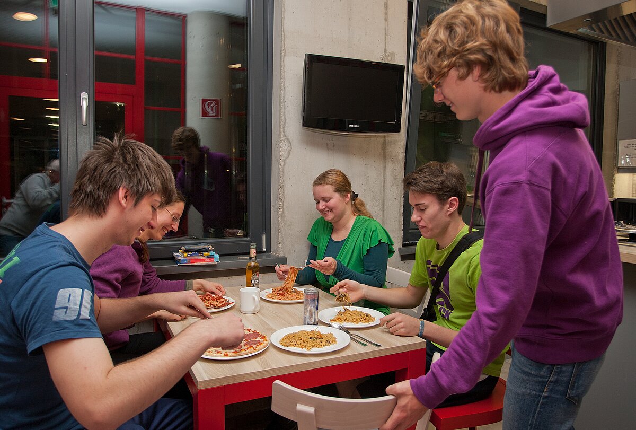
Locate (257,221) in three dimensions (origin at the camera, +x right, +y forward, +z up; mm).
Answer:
(-441, 3260, -50)

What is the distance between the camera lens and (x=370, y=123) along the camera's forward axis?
330 cm

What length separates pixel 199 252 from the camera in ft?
9.53

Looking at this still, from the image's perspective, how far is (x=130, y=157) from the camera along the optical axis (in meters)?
1.25

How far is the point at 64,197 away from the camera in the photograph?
2.65m

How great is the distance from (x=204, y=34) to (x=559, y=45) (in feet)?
12.5

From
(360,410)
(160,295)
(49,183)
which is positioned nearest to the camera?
(360,410)

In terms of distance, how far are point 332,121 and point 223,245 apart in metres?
1.17

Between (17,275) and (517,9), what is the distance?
4562 mm

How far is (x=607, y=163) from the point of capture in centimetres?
506

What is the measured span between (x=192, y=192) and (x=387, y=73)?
66.3 inches

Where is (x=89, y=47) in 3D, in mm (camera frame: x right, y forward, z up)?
(-1381, 2693, 1014)

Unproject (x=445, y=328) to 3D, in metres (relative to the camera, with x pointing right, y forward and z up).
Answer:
(0.52, 1.82, -0.47)

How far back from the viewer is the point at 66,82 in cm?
264

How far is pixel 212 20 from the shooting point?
3.10 metres

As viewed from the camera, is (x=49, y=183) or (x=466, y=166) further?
(x=466, y=166)

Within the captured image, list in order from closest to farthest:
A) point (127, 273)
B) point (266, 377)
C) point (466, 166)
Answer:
point (266, 377) → point (127, 273) → point (466, 166)

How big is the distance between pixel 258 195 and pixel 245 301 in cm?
135

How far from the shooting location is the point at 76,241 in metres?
1.16

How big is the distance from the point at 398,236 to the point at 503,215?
8.88 feet

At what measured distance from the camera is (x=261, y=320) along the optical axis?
77.1 inches

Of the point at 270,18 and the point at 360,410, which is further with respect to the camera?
the point at 270,18

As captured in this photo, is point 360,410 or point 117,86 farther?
point 117,86
